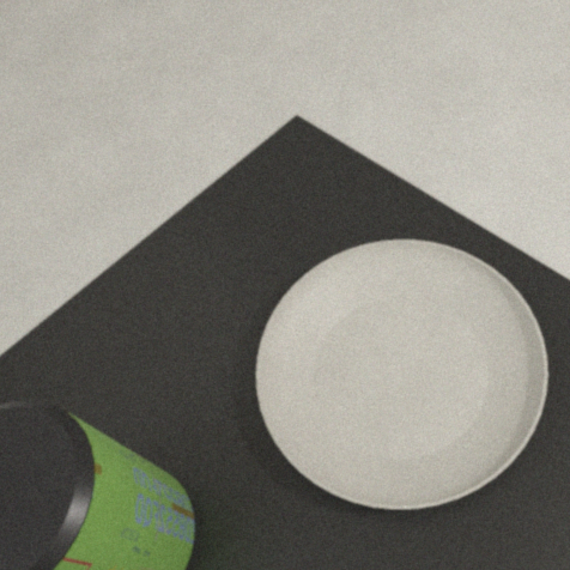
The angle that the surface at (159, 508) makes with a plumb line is 0°.
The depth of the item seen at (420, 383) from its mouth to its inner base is 2 cm.
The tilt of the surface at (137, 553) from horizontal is 90°.
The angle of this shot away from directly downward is 34°.
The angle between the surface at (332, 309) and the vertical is 66°.
